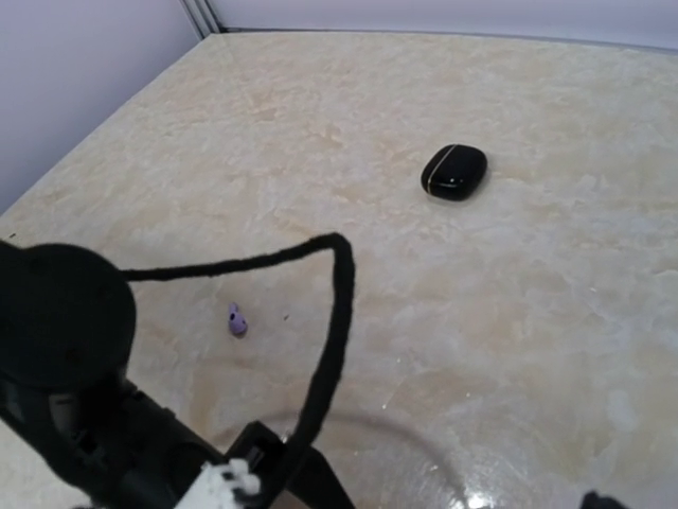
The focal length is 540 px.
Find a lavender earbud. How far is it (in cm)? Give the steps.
Location: (236, 320)
Opposite edges: (229, 308), (243, 335)
Span in the image = sqrt((243 - 229)^2 + (335 - 308)^2) = 30 px
Actual span ≈ 2.4 cm
Depth = focal length * actual span / span in the image = 540 * 2.4 / 30 = 43.2 cm
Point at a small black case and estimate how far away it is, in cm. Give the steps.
Location: (456, 172)
Opposite edges: (431, 160), (478, 184)
Span in the image = sqrt((478 - 431)^2 + (184 - 160)^2) = 53 px
Actual span ≈ 4.3 cm
Depth = focal length * actual span / span in the image = 540 * 4.3 / 53 = 43.8 cm
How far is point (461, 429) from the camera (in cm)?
29.8
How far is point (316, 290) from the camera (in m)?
0.41
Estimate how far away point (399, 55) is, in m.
0.61
